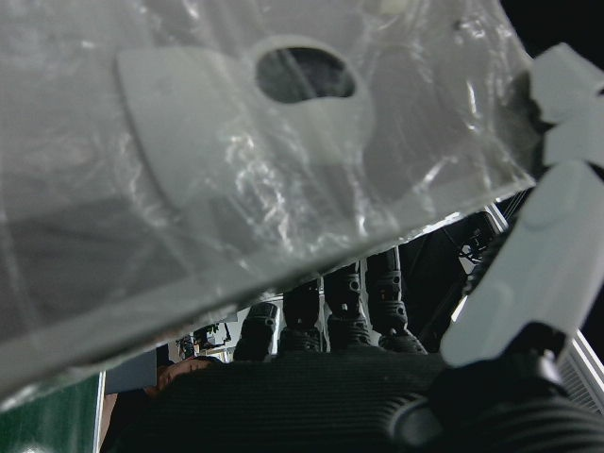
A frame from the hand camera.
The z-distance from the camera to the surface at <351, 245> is 0.12 m.
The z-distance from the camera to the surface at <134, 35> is 0.13 m.
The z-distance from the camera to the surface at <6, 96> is 0.11 m.
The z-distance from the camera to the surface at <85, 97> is 0.12 m.
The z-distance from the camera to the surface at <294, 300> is 0.19 m.
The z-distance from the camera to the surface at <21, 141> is 0.11 m.
